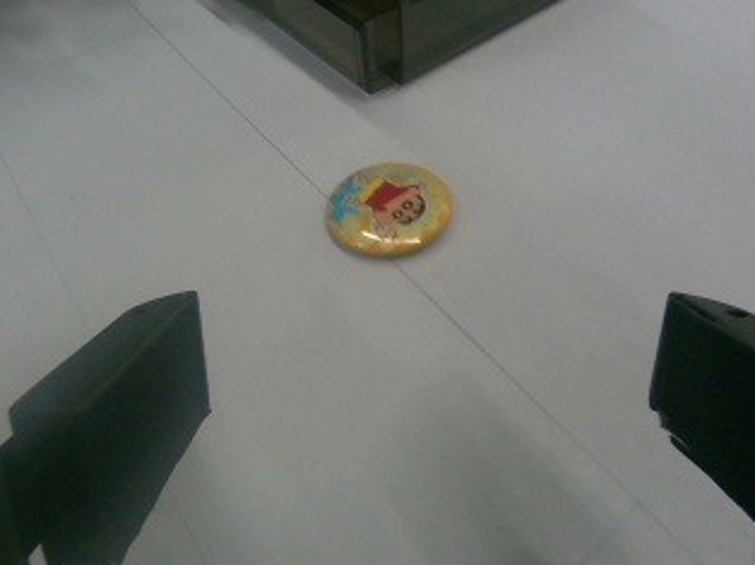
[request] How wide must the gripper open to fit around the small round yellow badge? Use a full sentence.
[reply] From the image, the width of the small round yellow badge is estimated at 4.3 centimeters.
